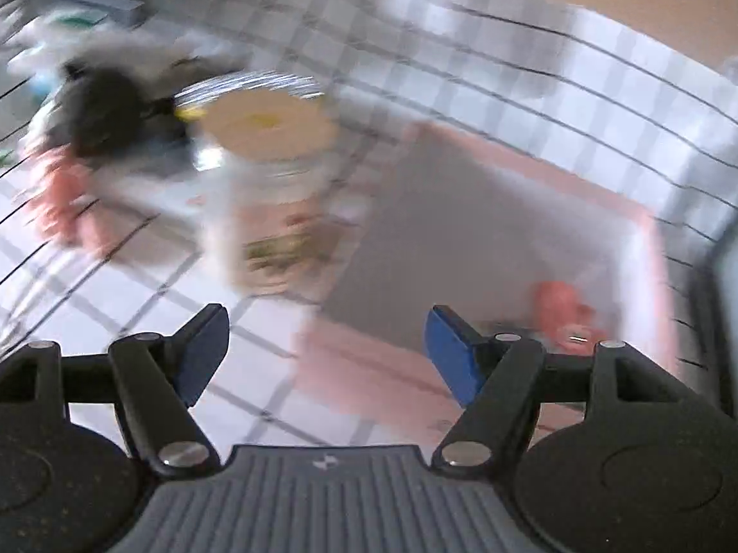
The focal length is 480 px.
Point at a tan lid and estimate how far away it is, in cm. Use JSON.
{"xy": [263, 125], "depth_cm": 24.2}
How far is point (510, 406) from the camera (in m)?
0.068
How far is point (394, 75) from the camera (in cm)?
42.7
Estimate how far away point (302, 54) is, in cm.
42.4
